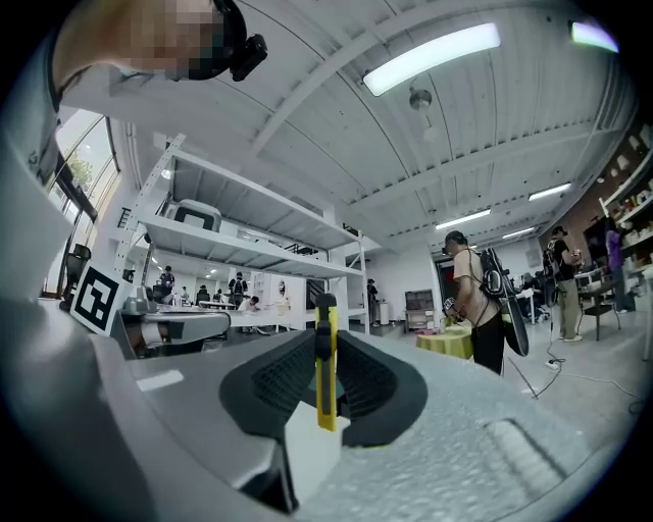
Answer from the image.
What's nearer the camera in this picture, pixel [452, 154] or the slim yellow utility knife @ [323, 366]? The slim yellow utility knife @ [323, 366].
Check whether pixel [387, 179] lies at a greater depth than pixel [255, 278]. No.
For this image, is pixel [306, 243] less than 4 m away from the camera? Yes.
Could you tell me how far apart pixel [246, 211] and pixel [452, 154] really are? About 2.67 m.
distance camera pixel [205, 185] About 0.85 m.
